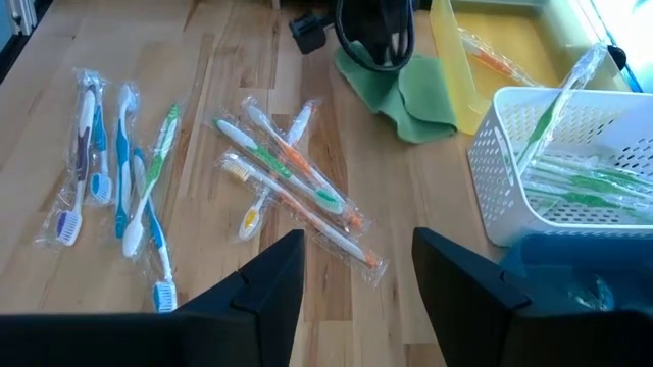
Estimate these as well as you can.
Say the depth of the surface at (x=109, y=272).
29.2 centimeters
Report the depth value at the surface at (x=548, y=212).
33.4 centimeters
Determine the distance from the surface at (x=159, y=248) to the surface at (x=340, y=140).
21.6 centimeters
